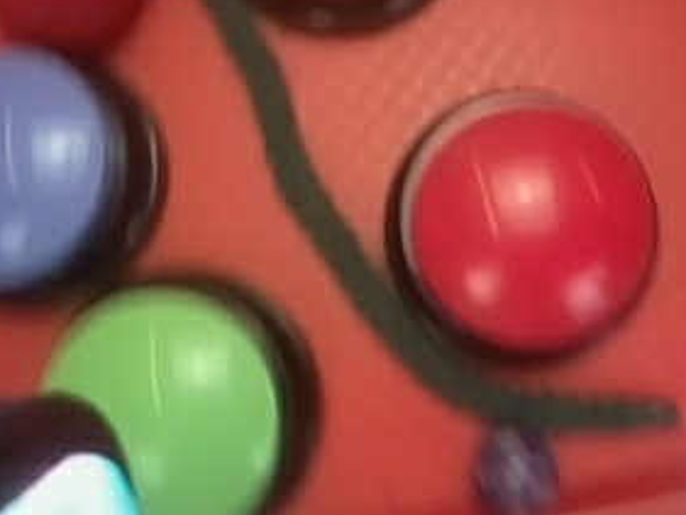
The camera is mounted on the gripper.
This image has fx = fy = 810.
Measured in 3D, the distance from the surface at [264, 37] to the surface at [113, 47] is 52 mm.
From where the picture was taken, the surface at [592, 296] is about 234 mm away.
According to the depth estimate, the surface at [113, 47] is 276 mm from the camera.
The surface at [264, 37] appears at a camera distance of 269 mm.
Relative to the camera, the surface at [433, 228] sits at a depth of 238 mm.
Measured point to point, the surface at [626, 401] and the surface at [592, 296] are 38 mm apart.
